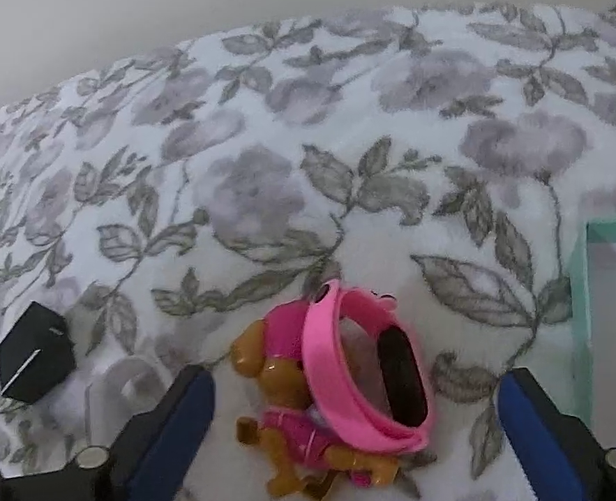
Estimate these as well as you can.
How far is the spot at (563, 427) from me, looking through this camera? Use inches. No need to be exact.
I'd estimate 3 in.
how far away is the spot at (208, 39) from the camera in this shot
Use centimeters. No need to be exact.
I'd estimate 36 cm.
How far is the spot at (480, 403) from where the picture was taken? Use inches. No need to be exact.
About 6 in from the camera.
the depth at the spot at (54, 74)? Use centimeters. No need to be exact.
The depth is 48 cm.
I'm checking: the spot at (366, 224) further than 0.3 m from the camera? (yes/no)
no
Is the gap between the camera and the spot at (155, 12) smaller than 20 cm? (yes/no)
no
